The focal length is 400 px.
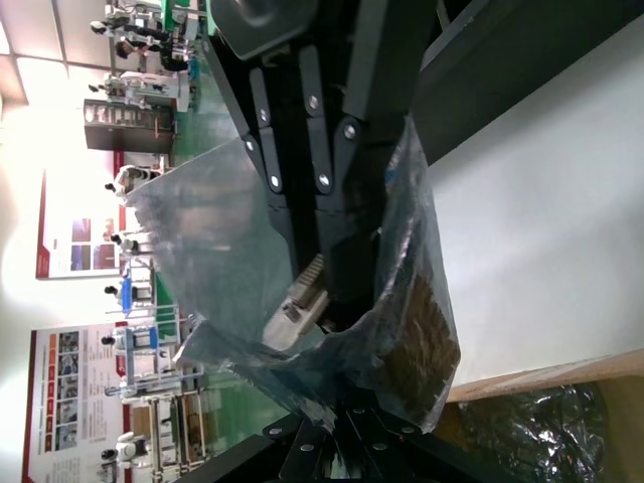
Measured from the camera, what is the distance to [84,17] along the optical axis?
5645 mm

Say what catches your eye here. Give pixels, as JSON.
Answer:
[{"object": "bag", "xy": [232, 263]}]

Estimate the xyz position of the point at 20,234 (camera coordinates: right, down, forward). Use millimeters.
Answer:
(-4871, -76, 6368)

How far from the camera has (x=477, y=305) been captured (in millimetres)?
477

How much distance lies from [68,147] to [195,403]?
16.224ft

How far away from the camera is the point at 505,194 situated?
44.0cm

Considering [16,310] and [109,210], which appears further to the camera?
[109,210]

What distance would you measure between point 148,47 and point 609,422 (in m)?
6.464

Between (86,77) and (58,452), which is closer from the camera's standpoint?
(58,452)

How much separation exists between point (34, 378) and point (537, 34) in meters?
7.476

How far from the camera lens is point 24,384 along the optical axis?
19.071 ft

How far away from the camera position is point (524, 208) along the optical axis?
16.50 inches

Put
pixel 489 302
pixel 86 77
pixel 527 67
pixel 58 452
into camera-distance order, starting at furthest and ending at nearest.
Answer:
pixel 86 77
pixel 58 452
pixel 489 302
pixel 527 67

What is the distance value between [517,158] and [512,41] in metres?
0.137

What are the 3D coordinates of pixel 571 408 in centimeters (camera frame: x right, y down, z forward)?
(22.8, 15.2, 35.3)

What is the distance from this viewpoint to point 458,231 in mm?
504

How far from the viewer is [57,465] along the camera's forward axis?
5.671 m

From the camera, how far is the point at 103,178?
700.3 cm
